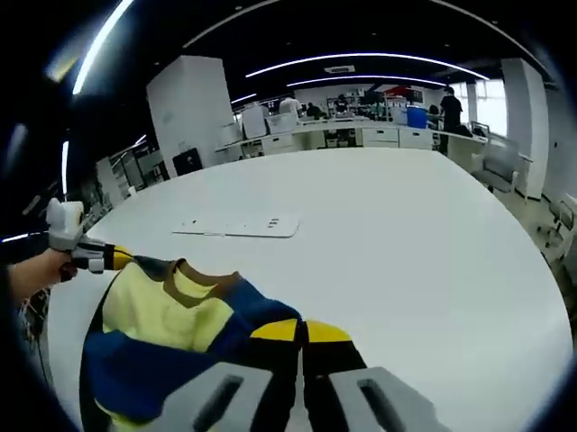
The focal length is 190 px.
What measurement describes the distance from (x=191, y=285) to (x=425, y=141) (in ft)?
7.30

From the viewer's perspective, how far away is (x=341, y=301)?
0.17 m

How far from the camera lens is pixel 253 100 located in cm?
493.5

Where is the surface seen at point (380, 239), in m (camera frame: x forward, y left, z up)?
(0.227, -0.106, -0.011)

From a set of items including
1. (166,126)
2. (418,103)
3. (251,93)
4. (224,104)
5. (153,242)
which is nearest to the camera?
(153,242)

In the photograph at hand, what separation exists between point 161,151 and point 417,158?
3280 mm

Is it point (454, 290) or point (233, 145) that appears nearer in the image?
point (454, 290)

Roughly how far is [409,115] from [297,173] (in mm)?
2019

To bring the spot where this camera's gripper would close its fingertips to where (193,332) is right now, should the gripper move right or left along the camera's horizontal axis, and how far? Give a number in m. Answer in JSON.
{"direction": "left", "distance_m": 0.106}

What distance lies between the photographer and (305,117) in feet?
14.74

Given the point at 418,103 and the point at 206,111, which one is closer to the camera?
the point at 206,111

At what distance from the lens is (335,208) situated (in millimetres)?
314

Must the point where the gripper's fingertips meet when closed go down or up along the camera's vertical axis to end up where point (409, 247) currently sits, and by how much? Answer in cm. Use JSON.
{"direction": "up", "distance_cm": 3.5}

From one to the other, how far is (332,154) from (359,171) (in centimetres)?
23.8

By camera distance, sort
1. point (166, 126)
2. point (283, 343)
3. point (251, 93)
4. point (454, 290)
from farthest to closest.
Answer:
point (251, 93) > point (166, 126) > point (454, 290) > point (283, 343)

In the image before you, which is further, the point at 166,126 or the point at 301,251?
the point at 166,126

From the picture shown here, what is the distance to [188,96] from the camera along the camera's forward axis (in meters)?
1.80

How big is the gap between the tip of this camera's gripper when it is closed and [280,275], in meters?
0.09

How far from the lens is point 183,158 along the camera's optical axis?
2119 millimetres

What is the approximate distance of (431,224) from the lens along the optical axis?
231 millimetres

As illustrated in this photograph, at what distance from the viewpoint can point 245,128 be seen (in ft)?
6.49

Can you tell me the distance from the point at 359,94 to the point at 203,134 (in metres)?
4.89

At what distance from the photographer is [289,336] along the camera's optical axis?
0.09 meters

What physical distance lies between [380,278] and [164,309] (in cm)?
23.9

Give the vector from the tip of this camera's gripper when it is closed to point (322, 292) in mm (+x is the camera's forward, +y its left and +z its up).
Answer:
(53, -13, -5)

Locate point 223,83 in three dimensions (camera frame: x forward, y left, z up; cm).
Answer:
(224.3, 122.7, 245.0)

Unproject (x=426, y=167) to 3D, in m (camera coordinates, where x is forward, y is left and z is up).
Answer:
(0.426, -0.366, 0.181)
